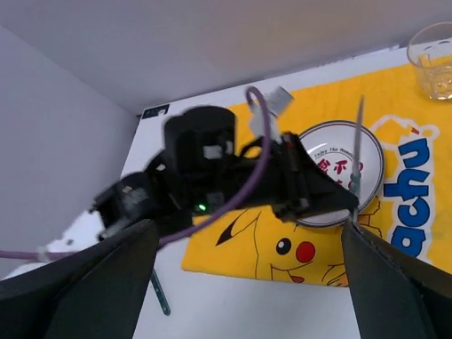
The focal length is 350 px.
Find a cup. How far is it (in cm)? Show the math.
Position in the image: (438, 50)
Edges: (433, 98), (440, 22)
Span in pixels = sqrt((440 - 433)^2 + (98 - 22)^2) = 76 px
Physical span: about 11.0 cm
Depth = focal length * physical span / span in pixels = 350 * 11.0 / 76 = 50.7 cm
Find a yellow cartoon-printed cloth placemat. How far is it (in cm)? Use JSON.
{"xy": [440, 206], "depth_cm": 49.1}
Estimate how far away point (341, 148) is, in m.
0.612
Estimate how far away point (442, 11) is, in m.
0.576
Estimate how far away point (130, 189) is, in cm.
35.3
